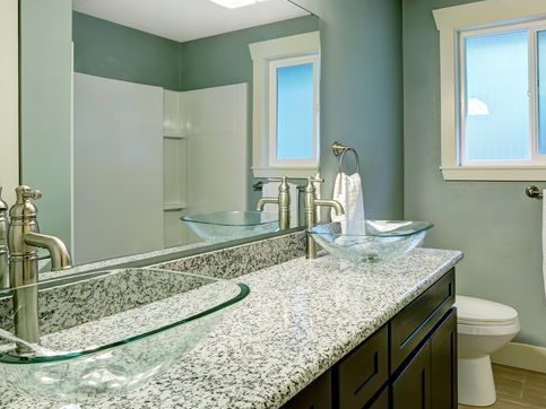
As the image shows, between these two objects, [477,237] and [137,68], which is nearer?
[137,68]

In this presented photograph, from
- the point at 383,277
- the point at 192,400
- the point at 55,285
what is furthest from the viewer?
the point at 383,277

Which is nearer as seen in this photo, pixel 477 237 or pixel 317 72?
pixel 317 72

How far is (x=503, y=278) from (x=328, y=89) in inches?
62.2

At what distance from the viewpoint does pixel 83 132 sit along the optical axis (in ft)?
3.77

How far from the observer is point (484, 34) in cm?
266

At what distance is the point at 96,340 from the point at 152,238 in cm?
41

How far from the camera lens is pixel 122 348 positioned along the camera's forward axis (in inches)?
26.0

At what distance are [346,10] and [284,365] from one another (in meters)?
1.93

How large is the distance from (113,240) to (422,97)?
7.39 ft

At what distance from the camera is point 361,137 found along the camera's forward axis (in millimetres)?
2412

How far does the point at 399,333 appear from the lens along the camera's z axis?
1286 mm

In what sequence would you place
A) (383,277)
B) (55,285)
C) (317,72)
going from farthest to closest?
(317,72) → (383,277) → (55,285)

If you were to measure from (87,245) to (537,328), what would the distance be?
249 centimetres

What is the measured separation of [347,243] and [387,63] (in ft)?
5.15

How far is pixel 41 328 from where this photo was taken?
3.30 ft

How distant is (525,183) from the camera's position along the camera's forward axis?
2543 millimetres

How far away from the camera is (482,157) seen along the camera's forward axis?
2740 mm

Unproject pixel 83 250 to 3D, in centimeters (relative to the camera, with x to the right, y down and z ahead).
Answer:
(-46, 11, 117)

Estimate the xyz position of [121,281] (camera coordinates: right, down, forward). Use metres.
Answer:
(-0.35, 0.18, 1.12)

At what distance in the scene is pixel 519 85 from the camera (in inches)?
101

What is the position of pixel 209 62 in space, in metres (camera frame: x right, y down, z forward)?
(-0.20, -0.45, 1.44)
